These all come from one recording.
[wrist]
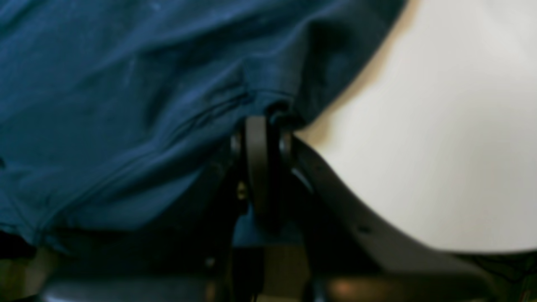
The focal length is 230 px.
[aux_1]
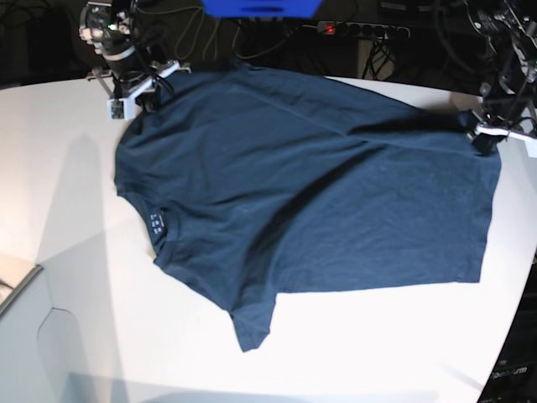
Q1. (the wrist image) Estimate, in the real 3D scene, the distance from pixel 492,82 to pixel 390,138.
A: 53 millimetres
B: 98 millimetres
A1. A

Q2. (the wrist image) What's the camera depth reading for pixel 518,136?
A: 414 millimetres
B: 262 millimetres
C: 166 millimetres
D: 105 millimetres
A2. D

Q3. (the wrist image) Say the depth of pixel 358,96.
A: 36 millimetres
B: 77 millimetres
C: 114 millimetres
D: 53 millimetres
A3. C

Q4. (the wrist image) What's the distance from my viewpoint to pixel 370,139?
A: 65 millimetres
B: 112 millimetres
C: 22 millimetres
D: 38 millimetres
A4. B

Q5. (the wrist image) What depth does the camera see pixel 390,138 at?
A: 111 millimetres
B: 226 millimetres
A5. A

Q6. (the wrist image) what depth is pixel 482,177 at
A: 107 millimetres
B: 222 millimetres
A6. A

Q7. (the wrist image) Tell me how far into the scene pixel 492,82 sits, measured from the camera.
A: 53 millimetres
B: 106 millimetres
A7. B

